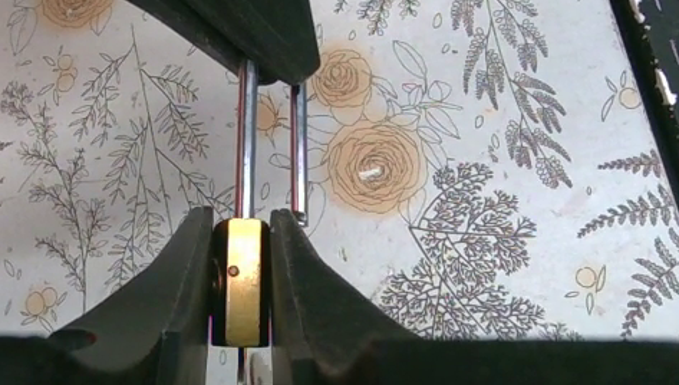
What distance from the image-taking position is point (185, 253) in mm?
108

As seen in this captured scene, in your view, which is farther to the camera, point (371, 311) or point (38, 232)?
point (38, 232)

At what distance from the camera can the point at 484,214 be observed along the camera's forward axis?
0.258m

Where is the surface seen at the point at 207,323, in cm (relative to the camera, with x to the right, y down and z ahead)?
(-2.4, 2.4, 11.1)

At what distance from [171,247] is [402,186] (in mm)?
161

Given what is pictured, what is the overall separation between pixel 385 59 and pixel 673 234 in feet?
0.422

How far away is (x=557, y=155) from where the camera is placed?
25.8 cm

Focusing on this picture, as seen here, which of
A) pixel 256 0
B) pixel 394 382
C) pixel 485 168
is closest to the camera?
pixel 394 382

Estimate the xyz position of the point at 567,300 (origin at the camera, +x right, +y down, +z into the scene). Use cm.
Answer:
(8.5, 4.0, 25.1)

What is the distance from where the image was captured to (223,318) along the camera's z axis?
0.402ft

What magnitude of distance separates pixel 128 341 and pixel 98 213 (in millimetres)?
219

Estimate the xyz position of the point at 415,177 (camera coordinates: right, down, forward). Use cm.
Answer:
(3.0, -0.7, 26.2)

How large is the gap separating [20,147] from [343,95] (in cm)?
15.7

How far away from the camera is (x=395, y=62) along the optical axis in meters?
0.269

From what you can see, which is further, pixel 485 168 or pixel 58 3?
pixel 58 3

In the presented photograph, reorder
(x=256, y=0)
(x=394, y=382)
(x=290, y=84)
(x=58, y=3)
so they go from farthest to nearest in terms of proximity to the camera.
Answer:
(x=58, y=3)
(x=290, y=84)
(x=256, y=0)
(x=394, y=382)

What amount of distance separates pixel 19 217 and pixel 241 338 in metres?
0.202

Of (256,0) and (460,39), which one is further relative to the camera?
(460,39)

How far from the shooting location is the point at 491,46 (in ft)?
0.874

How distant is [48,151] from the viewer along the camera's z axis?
10.94 inches

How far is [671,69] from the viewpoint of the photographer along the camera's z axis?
0.847 feet

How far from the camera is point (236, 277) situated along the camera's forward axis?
124 mm
